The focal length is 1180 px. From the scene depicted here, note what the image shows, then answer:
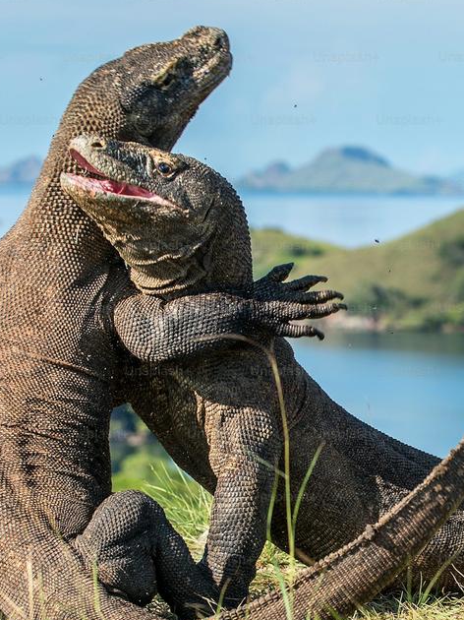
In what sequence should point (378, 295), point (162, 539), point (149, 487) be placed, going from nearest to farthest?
point (162, 539), point (149, 487), point (378, 295)

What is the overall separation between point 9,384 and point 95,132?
162 centimetres

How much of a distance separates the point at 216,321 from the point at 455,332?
1031 inches

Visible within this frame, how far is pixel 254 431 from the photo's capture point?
23.1 feet

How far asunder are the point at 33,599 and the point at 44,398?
120 cm

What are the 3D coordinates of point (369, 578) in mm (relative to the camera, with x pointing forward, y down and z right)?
(5865, 1331, 681)

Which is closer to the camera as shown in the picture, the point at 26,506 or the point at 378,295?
the point at 26,506

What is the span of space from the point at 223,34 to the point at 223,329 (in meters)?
2.05

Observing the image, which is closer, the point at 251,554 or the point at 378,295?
the point at 251,554

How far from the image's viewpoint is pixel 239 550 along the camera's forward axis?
22.3ft

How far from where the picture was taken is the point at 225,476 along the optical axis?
694cm

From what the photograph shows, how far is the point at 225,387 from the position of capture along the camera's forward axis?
23.2ft

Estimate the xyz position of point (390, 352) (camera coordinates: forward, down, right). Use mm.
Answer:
(20378, 736, 2731)

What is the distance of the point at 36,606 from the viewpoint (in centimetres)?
623

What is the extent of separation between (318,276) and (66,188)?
1597 mm

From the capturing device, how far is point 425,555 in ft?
25.3

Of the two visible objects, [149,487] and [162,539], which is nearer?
[162,539]

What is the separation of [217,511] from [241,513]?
14 cm

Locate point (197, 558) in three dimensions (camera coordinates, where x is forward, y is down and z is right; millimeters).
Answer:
(8968, 1887, -265)

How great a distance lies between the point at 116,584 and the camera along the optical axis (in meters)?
6.15

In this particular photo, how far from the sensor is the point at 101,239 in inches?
286

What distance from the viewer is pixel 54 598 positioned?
6.14m

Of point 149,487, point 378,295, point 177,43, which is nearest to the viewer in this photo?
point 177,43
